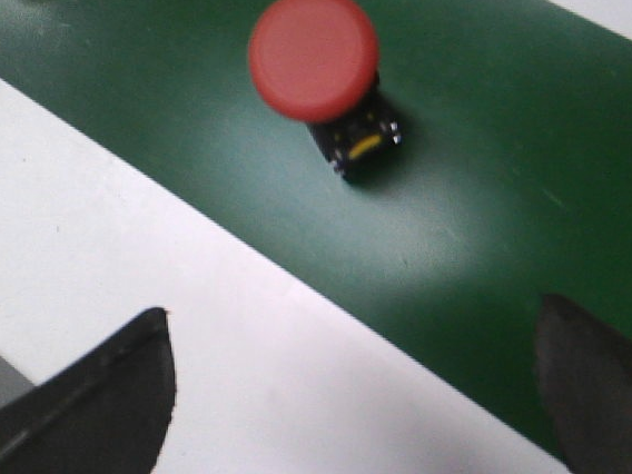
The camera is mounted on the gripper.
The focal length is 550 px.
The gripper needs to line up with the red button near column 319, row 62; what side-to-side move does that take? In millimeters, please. left: 11
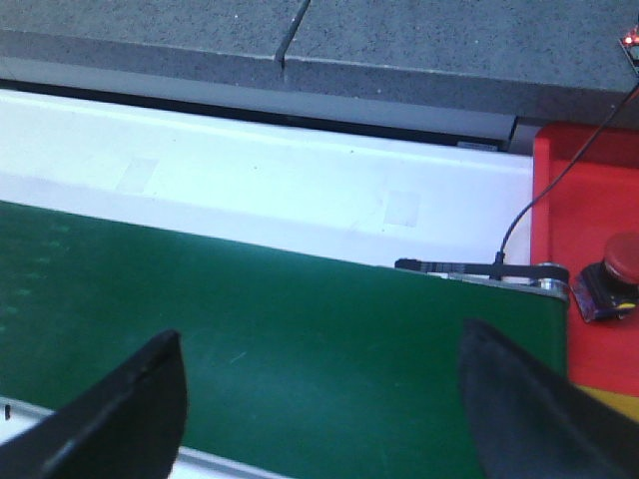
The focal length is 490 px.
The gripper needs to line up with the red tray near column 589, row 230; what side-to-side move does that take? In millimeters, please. right: 232
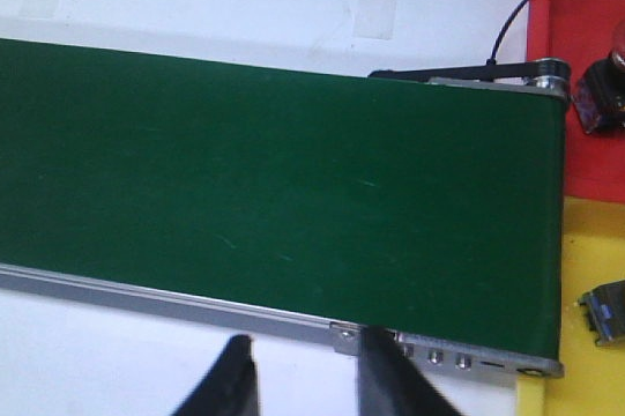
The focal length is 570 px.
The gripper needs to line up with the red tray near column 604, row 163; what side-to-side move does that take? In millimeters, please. right: 197
